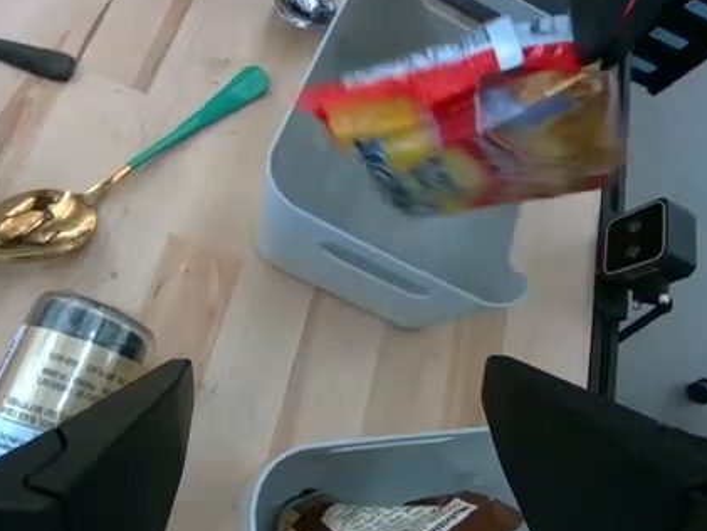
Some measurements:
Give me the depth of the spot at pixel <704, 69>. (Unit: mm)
1987 millimetres
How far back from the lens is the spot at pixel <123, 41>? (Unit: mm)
323 millimetres
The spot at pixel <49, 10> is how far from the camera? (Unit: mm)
312 millimetres
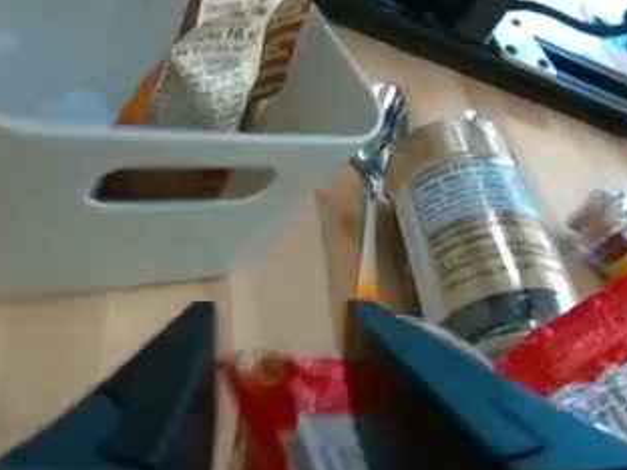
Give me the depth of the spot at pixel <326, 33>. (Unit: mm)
229 millimetres
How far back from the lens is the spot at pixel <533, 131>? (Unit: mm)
477 millimetres
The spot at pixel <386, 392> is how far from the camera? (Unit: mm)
96 millimetres
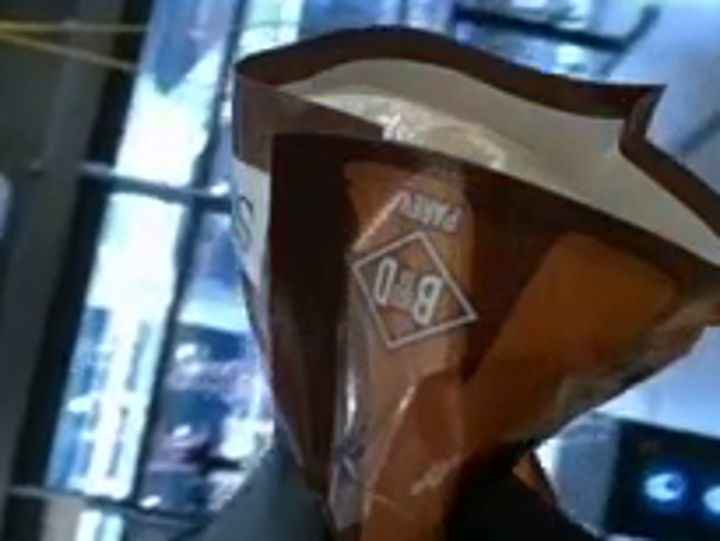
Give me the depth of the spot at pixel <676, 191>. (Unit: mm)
103 millimetres
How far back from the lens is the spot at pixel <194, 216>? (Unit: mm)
4777 millimetres
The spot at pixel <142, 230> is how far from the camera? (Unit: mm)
4755 millimetres
